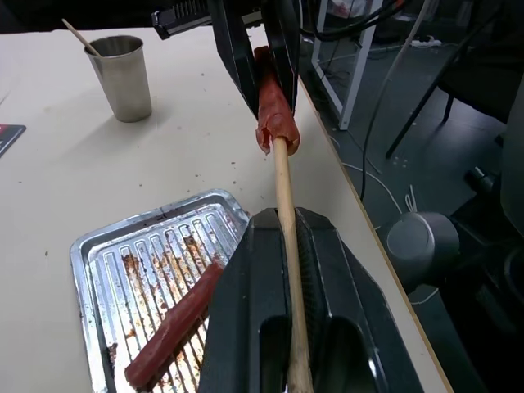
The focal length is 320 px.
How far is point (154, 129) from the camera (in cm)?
38.6
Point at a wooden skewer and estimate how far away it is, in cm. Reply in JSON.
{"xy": [285, 205], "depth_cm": 9.3}
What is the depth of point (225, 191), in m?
0.30
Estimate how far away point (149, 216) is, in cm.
27.3
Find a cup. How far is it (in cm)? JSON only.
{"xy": [123, 77], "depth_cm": 35.9}
